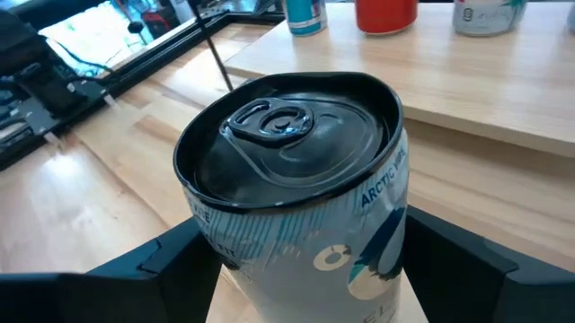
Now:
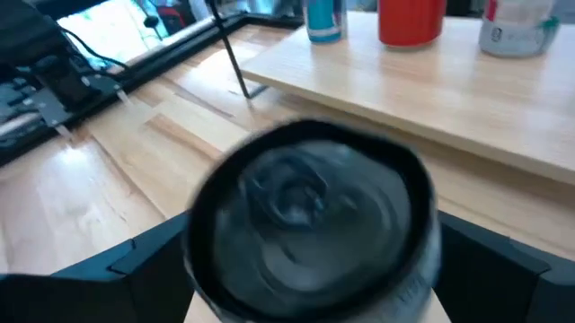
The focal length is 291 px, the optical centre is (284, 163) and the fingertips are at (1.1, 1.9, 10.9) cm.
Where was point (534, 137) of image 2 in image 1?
[506, 109]
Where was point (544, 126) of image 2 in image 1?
[517, 98]
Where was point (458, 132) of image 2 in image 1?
[437, 109]
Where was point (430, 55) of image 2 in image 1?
[408, 39]
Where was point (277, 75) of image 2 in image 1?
[261, 69]
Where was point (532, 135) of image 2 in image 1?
[505, 107]
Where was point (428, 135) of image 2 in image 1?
[409, 114]
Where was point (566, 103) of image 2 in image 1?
[537, 75]
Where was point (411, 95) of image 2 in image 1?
[390, 78]
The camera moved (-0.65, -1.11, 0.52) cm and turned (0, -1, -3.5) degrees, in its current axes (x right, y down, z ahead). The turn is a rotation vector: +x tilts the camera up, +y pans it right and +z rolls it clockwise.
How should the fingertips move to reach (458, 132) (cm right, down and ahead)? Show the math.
In image 1: (437, 109)
Lens distortion: small
With the camera's turn undone = (437, 109) rotated by (0, 1, 3.5) degrees = (447, 118)
Parallax in y = 118 - 132 = -14 px
Pixels from centre = 118 - 163 = -45 px
Depth = (focal length * move down - pixels from centre * move ahead) / parallax = (291 * (-1.11) - (-45) * 0.52) / (-14) = (-323.01 - (-23.4)) / (-14) = -299.61 / (-14) = 21.4 cm
Right of the camera = (x - centre x) * depth / focal length = (458 - 284) * 21.4 / 291 = 12.8 cm
Down from the camera = (y - centre y) * depth / focal length = (132 - 163) * 21.4 / 291 = -2.3 cm
Offset = (right, down, depth) - fingertips = (12.8, -2.3, 21.4) - (1.1, 1.9, 10.9) = (11.7, -4.2, 10.5) cm
Between the fingers? no
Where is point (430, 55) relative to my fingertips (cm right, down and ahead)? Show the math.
In image 1: (408, 39)
Lens distortion: small
With the camera's turn undone = (408, 39) rotated by (0, 1, 3.5) degrees = (421, 46)
Parallax in x = 421 - 430 = -9 px, too small to triangulate
Estimated depth ≈ 29.5 cm
Right of the camera ≈ 14.9 cm
Down from the camera ≈ -11.1 cm
Offset = (right, down, depth) - fingertips = (14.9, -11.1, 29.5) - (1.1, 1.9, 10.9) = (13.8, -13.0, 18.6) cm
Between the fingers? no
